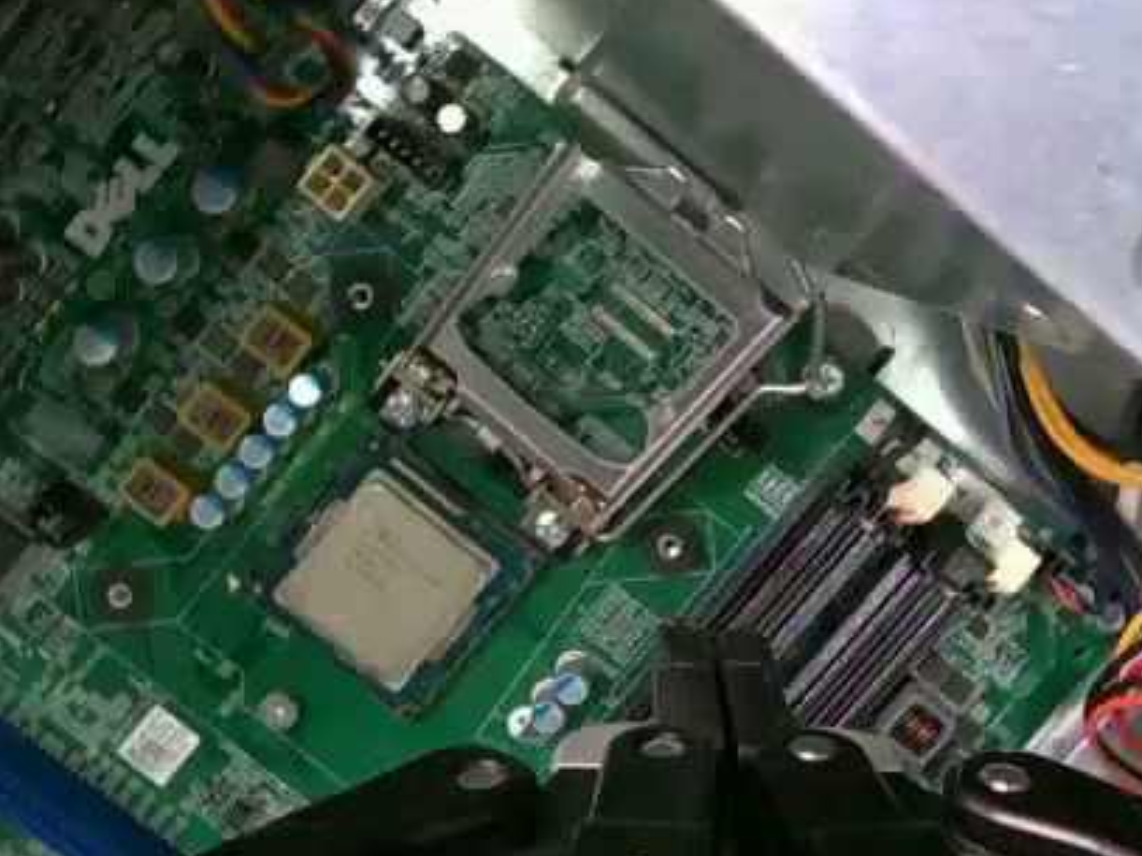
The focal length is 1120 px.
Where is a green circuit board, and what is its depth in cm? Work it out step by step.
Pixel: (99, 624)
Edge pixels: (85, 779), (528, 93)
Size in pixels = sqrt((528 - 85)**2 + (779 - 93)**2) = 817 px
Real size ~ 15.9 cm
Distance = focal length * real size / size in pixels = 1120 * 15.9 / 817 = 21.8 cm
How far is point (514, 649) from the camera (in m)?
0.21
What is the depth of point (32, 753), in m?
0.21
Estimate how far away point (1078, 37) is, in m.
0.07
